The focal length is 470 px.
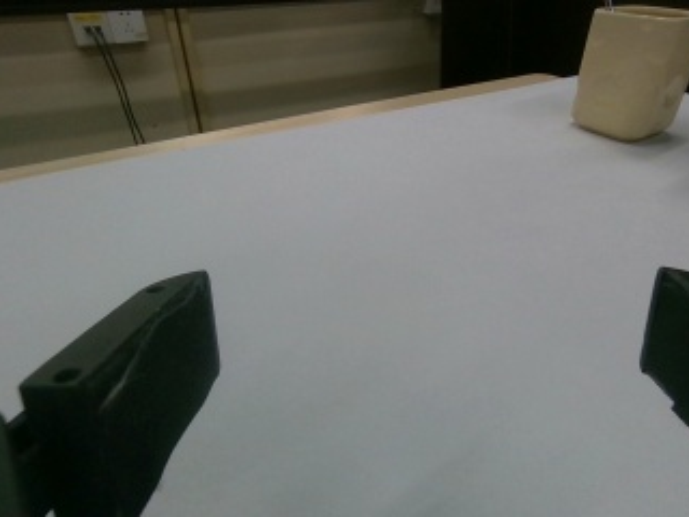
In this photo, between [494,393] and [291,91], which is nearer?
[494,393]

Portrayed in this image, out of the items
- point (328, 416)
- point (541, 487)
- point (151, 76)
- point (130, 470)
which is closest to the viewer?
point (130, 470)

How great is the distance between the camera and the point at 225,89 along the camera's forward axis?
4.876 feet

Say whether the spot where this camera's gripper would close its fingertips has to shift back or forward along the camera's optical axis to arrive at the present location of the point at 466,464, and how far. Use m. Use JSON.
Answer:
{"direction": "forward", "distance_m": 0.057}

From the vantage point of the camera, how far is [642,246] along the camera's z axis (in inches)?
11.10

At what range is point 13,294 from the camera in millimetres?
262

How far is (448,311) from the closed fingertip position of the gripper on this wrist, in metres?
0.133

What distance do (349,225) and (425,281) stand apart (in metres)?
0.076

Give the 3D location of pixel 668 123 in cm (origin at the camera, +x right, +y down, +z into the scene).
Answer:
(32.0, -13.3, 43.3)

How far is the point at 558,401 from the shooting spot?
189 mm

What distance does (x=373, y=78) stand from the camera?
1719mm

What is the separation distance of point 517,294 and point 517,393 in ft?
0.227

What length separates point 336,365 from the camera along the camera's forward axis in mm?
212

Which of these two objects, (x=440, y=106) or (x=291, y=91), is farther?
(x=291, y=91)

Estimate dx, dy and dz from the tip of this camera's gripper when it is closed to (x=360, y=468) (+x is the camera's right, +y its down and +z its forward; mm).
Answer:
(-13, 69, 58)

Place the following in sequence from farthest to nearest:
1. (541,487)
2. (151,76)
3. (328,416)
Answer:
1. (151,76)
2. (328,416)
3. (541,487)

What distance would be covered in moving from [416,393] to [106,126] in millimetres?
1400

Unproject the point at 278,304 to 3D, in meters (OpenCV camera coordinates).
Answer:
(-0.034, 0.024, 0.248)

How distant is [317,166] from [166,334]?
327mm

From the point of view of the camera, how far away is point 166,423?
0.259 feet

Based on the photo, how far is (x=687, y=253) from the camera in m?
0.275

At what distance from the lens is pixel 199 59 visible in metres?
1.401

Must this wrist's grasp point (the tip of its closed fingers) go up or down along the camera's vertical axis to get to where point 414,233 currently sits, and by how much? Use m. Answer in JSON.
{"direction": "up", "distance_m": 0.024}

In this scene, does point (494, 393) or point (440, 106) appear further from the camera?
point (440, 106)

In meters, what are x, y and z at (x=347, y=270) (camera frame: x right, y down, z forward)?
(0.003, 0.007, 0.272)

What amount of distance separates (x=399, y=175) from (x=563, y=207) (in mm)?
127

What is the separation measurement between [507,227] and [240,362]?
193 mm
